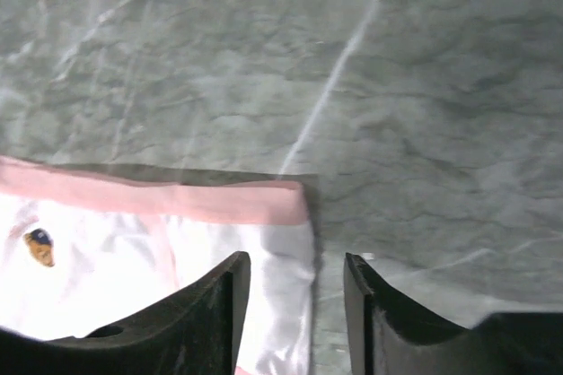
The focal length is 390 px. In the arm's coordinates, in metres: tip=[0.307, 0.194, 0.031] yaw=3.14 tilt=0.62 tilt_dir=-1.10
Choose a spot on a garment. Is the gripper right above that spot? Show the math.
Garment: at (60, 247)
Going straight down, the gripper lands at: (313, 243)
Gap right in the picture ~ -0.144 m
Gap up in the picture ~ -0.019 m
Picture right, in the arm's axes = (cos(yaw), sin(yaw)) = (cos(3.14), sin(3.14)) = (-1.000, 0.002)
Picture up, in the arm's axes = (-sin(yaw), cos(yaw)) = (-0.002, -1.000)
Move = gap right * picture right + gap up * picture up = -0.144 * (-1.000, 0.002) + (-0.019) * (-0.002, -1.000) = (0.144, 0.019) m
Goal = tip + move = (0.307, 0.194) + (0.144, 0.019) = (0.451, 0.213) m
Length of the move = sqrt(0.144**2 + 0.019**2) = 0.145 m
Lined up (within 0.02 m)? 0.145 >= 0.02, so no
